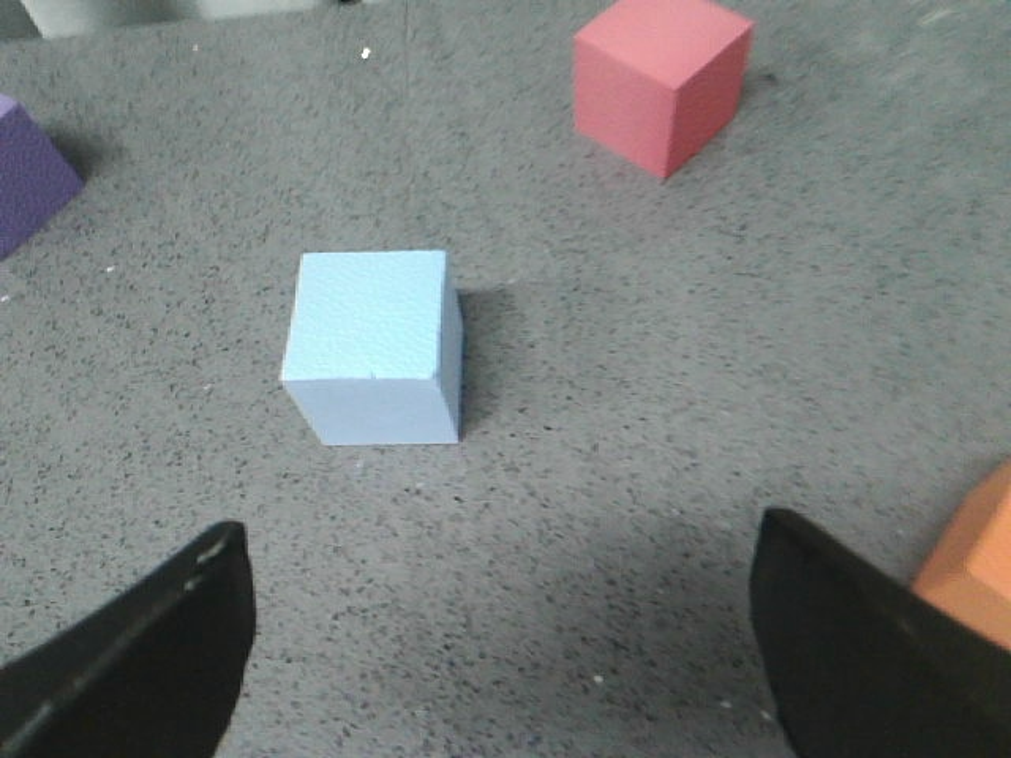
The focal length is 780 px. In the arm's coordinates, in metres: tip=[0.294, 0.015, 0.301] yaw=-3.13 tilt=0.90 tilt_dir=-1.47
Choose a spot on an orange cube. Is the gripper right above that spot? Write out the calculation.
Orange cube: at (964, 580)
Going straight down, the gripper lands at: (582, 721)
Error right in the picture ≈ 0.120 m
Error up in the picture ≈ 0.032 m
Picture right, in the arm's axes = (cos(yaw), sin(yaw)) = (cos(-3.13), sin(-3.13)) = (-1.000, -0.012)
Picture up, in the arm's axes = (-sin(yaw), cos(yaw)) = (0.012, -1.000)
Move = error right * picture right + error up * picture up = 0.120 * (-1.000, -0.012) + 0.032 * (0.012, -1.000) = (-0.120, -0.033) m
Target = tip + move = (0.294, 0.015) + (-0.120, -0.033) = (0.174, -0.018) m
Length of the move = sqrt((-0.120)^2 + (-0.033)^2) = 0.124 m
Lined up (within 0.02 m)? 0.124 >= 0.02, so no
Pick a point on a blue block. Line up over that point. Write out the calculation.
Blue block: at (373, 356)
Going straight down, the gripper lands at: (582, 721)
Error right in the picture ≈ -0.068 m
Error up in the picture ≈ 0.119 m
Picture right, in the arm's axes = (cos(yaw), sin(yaw)) = (cos(-3.13), sin(-3.13)) = (-1.000, -0.012)
Picture up, in the arm's axes = (-sin(yaw), cos(yaw)) = (0.012, -1.000)
Move = error right * picture right + error up * picture up = -0.068 * (-1.000, -0.012) + 0.119 * (0.012, -1.000) = (0.069, -0.118) m
Target = tip + move = (0.294, 0.015) + (0.069, -0.118) = (0.363, -0.103) m
Length of the move = sqrt(0.069^2 + (-0.118)^2) = 0.137 m
Already lined up (within 0.02 m)? 0.137 >= 0.02, so no
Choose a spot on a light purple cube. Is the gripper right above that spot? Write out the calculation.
Light purple cube: at (40, 182)
Going straight down, the gripper lands at: (582, 721)
Error right in the picture ≈ -0.264 m
Error up in the picture ≈ 0.258 m
Picture right, in the arm's axes = (cos(yaw), sin(yaw)) = (cos(-3.13), sin(-3.13)) = (-1.000, -0.012)
Picture up, in the arm's axes = (-sin(yaw), cos(yaw)) = (0.012, -1.000)
Move = error right * picture right + error up * picture up = -0.264 * (-1.000, -0.012) + 0.258 * (0.012, -1.000) = (0.267, -0.255) m
Target = tip + move = (0.294, 0.015) + (0.267, -0.255) = (0.561, -0.240) m
Length of the move = sqrt(0.267^2 + (-0.255)^2) = 0.369 m
Lined up (within 0.02 m)? 0.369 >= 0.02, so no
